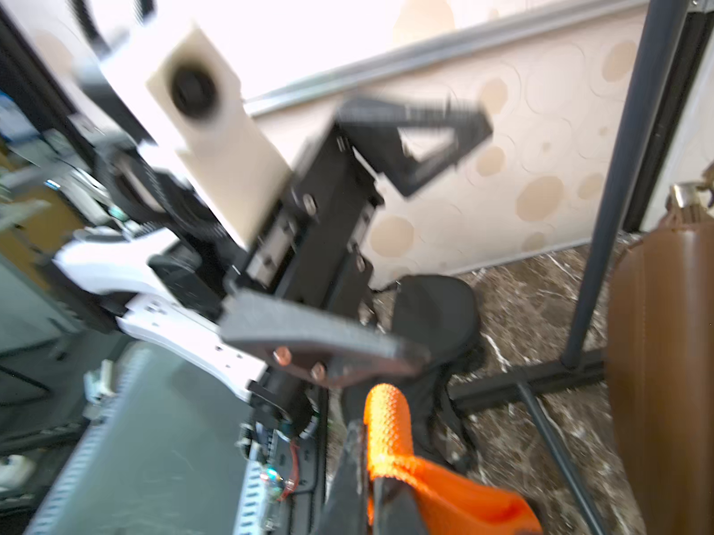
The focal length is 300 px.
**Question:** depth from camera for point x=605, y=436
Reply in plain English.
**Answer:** Somewhere near 39.2 centimetres.

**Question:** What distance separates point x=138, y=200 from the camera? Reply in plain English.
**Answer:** Looks like 20.7 centimetres.

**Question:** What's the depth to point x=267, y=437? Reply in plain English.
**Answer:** Depth: 49.5 centimetres.

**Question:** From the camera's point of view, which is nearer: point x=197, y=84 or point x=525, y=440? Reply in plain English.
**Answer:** The nearer one is point x=197, y=84.

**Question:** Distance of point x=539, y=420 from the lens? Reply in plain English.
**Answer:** Approximately 39.7 centimetres.

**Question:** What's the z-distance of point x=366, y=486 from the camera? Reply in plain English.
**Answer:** Around 6.9 centimetres.

